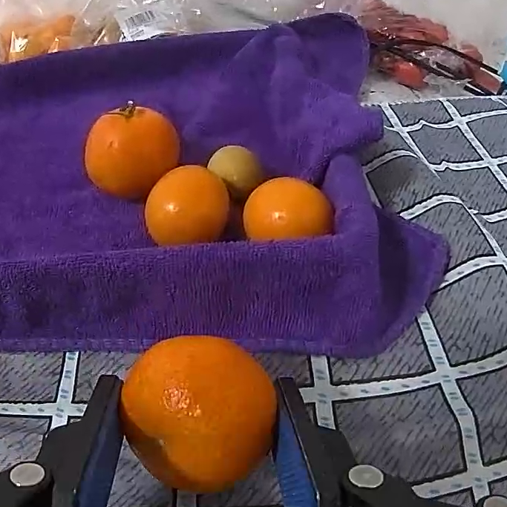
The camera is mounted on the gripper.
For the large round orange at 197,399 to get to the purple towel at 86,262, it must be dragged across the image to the left.
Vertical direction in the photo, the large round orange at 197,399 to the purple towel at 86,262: up.
